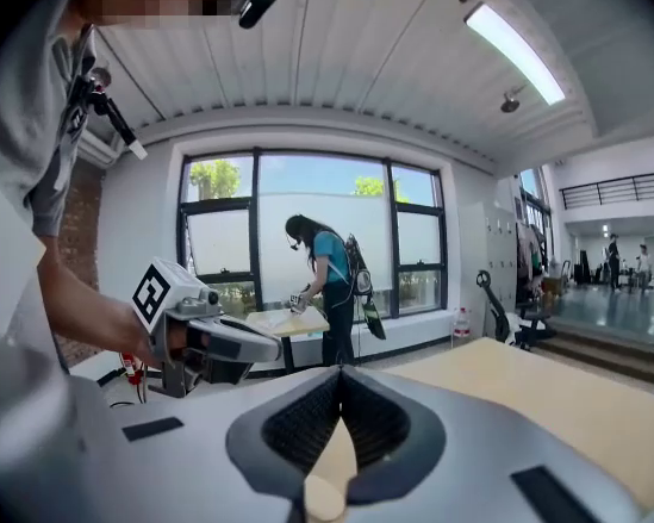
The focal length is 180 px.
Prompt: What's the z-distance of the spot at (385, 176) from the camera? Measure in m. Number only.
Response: 2.349

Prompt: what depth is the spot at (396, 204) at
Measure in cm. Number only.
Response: 235.5

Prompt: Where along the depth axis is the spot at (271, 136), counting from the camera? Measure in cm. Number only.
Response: 180.6

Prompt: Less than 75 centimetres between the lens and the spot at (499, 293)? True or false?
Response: False.

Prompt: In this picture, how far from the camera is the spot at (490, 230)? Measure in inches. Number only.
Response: 70.2

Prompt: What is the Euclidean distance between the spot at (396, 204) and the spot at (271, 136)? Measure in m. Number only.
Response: 1.777

